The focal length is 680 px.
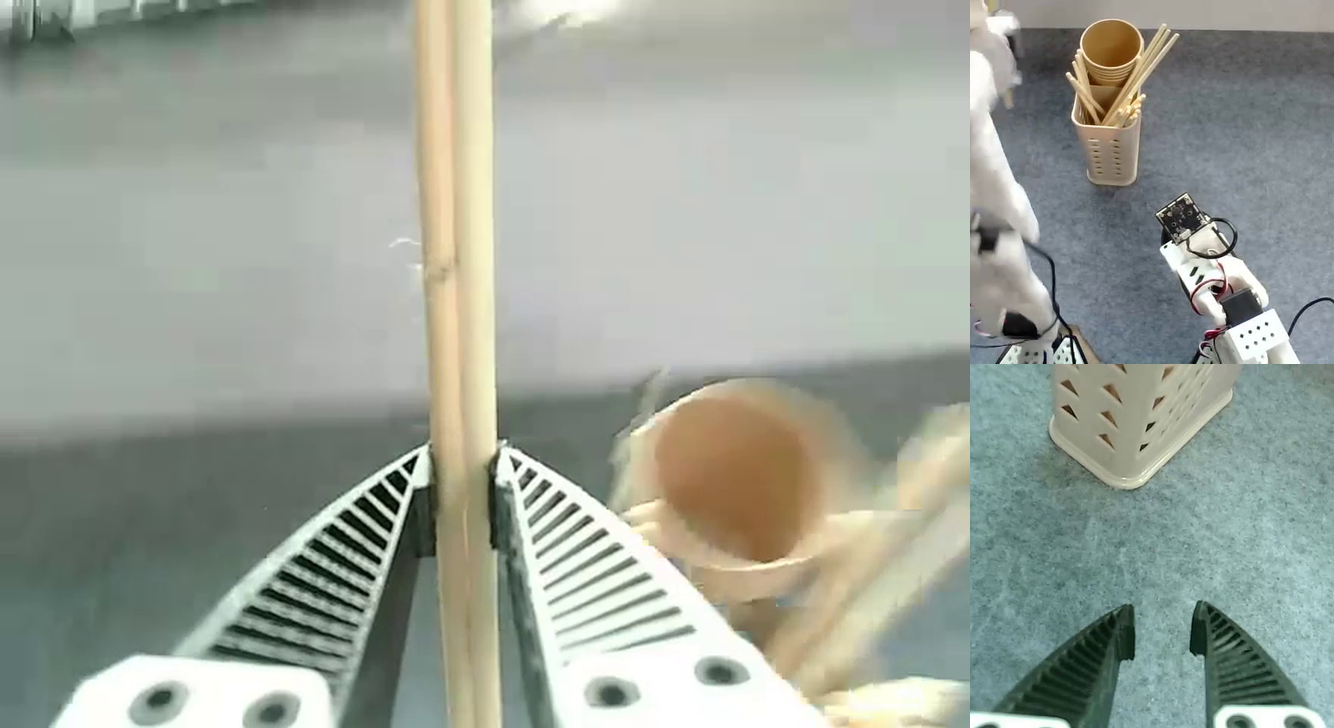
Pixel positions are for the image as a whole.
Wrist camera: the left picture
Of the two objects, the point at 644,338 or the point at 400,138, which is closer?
the point at 400,138

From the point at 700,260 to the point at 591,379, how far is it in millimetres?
124

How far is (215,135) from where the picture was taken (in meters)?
0.369

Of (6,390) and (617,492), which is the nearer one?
(617,492)

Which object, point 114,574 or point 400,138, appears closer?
point 400,138

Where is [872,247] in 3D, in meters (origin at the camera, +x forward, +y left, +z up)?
(0.422, -0.237, 0.070)

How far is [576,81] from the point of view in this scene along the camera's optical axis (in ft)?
1.118

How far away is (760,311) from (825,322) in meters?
0.048

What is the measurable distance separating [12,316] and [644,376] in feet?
1.462

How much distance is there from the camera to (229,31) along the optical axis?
322 millimetres

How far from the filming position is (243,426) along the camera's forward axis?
520 mm

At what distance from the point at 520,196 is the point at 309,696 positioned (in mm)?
352

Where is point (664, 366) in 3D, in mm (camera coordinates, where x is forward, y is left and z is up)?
(503, -132, -3)

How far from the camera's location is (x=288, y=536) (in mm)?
453

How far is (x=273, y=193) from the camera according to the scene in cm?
39.6

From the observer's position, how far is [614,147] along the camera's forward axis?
37.2cm

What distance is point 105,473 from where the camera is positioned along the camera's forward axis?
19.98 inches
